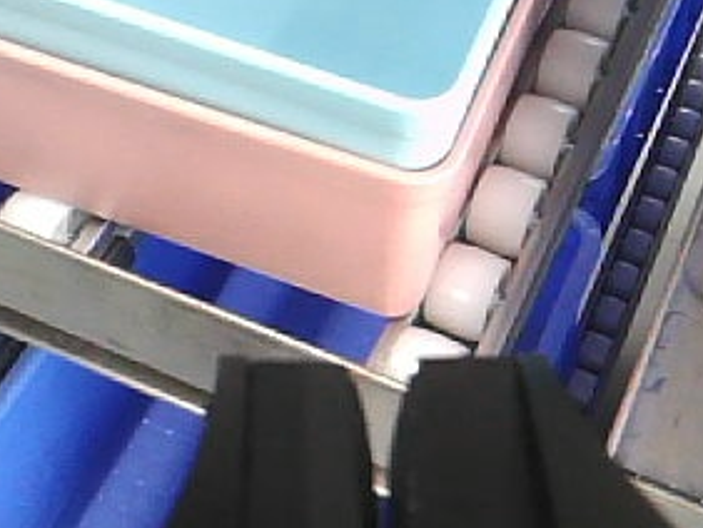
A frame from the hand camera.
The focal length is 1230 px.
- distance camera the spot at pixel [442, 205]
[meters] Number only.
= 0.361
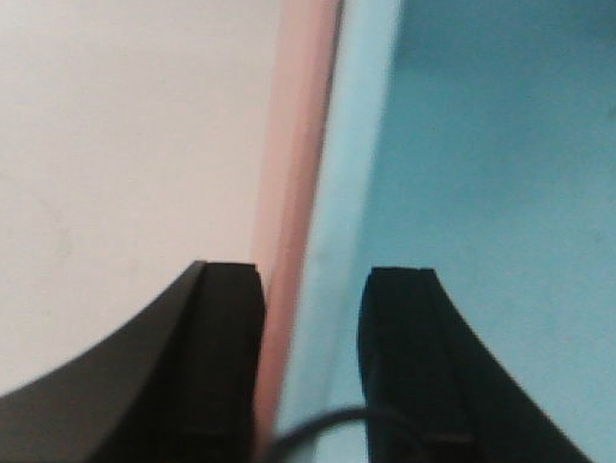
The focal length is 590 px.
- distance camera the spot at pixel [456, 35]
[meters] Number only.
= 0.186
